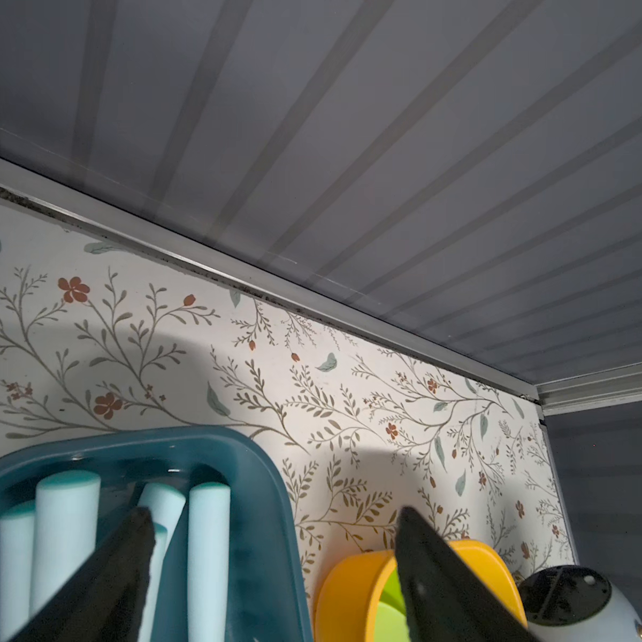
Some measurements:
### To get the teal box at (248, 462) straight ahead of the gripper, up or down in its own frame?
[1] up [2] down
2

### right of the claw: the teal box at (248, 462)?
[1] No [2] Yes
1

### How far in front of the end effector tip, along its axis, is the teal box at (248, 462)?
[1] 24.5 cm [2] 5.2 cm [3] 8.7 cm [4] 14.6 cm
3

